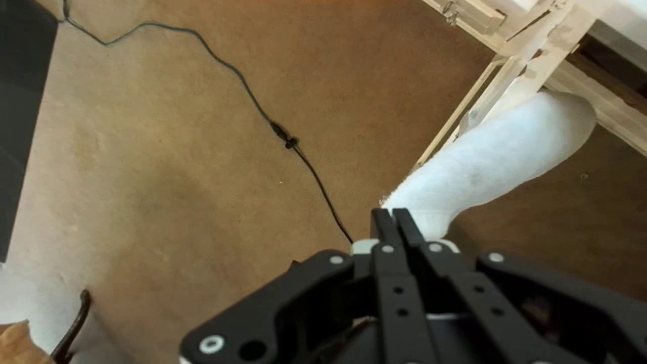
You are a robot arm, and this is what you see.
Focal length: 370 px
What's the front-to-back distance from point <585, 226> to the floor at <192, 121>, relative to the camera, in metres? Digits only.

0.46

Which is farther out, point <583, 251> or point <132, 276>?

point <132, 276>

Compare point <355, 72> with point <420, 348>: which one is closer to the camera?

point <420, 348>

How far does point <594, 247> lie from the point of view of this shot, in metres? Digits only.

1.25

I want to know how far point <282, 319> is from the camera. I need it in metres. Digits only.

0.10

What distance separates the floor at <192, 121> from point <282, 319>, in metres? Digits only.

1.74

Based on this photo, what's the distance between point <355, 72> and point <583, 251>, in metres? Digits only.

1.00

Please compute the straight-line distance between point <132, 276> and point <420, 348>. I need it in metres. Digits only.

2.39

